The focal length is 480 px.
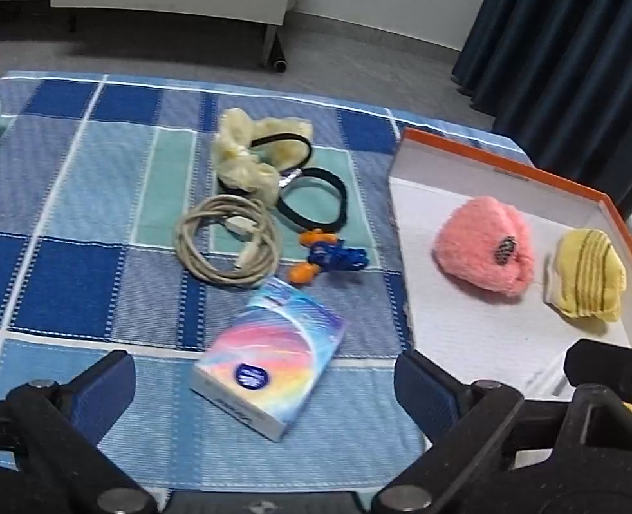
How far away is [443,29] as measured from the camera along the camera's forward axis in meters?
1.661

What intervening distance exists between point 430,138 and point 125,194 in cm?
23.9

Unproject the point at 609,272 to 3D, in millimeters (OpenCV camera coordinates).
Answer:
(219, 12, 307)

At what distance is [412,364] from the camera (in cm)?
13.7

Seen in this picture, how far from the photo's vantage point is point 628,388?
131 mm

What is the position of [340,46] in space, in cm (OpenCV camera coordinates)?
(10.0, -74.0, 158.4)

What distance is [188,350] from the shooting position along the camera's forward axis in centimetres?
24.3

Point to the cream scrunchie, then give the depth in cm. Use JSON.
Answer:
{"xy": [244, 156], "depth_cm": 30.9}

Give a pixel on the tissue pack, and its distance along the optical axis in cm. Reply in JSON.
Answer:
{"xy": [268, 365], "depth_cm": 22.2}

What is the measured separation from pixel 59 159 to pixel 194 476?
0.247 meters

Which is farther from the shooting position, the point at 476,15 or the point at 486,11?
the point at 476,15

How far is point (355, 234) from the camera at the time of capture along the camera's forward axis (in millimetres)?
339

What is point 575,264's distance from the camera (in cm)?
33.3

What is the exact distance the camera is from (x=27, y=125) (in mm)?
328

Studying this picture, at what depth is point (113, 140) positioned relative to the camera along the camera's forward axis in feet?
1.124

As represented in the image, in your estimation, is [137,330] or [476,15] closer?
[137,330]

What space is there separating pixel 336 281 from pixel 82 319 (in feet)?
0.516

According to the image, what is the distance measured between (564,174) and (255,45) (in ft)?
3.297

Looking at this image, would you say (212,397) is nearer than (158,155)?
Yes
